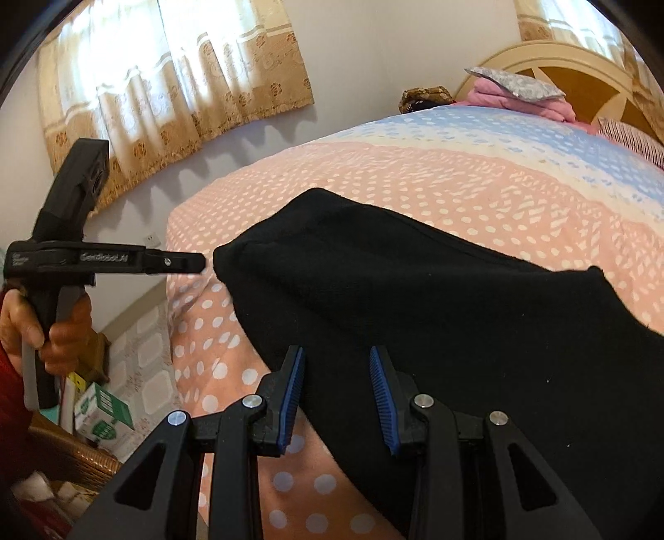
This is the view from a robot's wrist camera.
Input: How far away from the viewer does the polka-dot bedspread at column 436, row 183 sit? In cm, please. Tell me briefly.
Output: The distance from the camera to the polka-dot bedspread at column 436, row 183 is 25.6 centimetres.
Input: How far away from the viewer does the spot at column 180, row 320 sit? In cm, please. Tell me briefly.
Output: The distance from the camera to the spot at column 180, row 320 is 18.8 centimetres.
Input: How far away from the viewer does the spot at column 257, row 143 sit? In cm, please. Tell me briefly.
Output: The distance from the camera to the spot at column 257, row 143 is 124.5 centimetres.
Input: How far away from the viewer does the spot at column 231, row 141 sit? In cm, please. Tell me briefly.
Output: The distance from the camera to the spot at column 231, row 141 is 115.1 centimetres.
